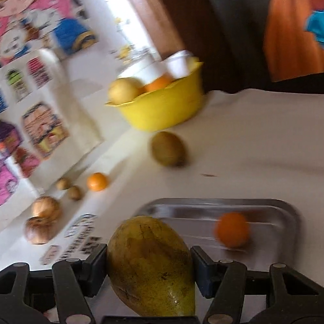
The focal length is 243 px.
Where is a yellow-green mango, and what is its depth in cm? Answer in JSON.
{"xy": [152, 265], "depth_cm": 11.1}
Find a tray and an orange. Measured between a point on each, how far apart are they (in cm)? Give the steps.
Tray: pixel (276, 206), depth ≈ 20.7 cm
Orange: pixel (232, 230), depth ≈ 20.6 cm
Offset across the image ≈ 5.1 cm
Depth offset = 20.7 - 20.6 = 0.1 cm
Distance = √(offset across the image² + depth offset²) = √(5.1² + 0.1²) = 5.1 cm
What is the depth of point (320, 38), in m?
0.491
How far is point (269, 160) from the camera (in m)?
0.284
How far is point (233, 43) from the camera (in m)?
0.584
